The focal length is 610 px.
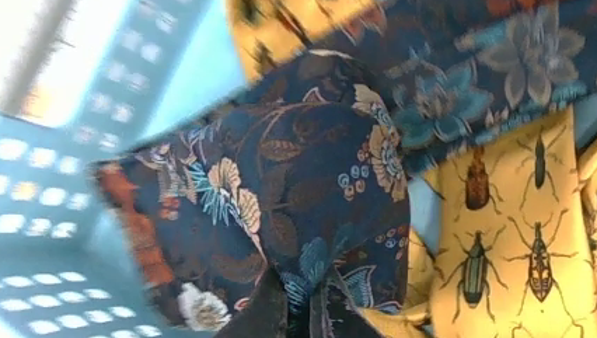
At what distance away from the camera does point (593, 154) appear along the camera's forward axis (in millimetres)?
198

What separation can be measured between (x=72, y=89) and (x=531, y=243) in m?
0.18

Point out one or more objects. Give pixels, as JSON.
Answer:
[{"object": "navy floral tie", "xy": [296, 185]}, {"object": "yellow beetle-print tie", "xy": [534, 262]}]

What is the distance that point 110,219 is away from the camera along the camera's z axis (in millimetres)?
286

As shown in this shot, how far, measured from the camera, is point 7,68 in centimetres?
21.5

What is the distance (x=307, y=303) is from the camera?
11.1 centimetres

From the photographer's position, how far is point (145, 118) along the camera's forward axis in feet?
0.93

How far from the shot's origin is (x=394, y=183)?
0.14 metres

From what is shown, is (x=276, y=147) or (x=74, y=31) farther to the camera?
(x=74, y=31)

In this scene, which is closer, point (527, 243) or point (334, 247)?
point (334, 247)

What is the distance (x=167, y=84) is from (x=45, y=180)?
7.2cm

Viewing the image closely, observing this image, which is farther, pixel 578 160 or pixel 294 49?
pixel 294 49

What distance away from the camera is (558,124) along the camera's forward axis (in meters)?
0.21

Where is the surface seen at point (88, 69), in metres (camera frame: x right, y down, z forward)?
(-0.083, -0.039, 0.244)

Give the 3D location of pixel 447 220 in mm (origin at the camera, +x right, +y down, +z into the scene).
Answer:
(55, 19, 223)

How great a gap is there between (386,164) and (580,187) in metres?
0.09

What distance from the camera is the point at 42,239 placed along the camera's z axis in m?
0.26
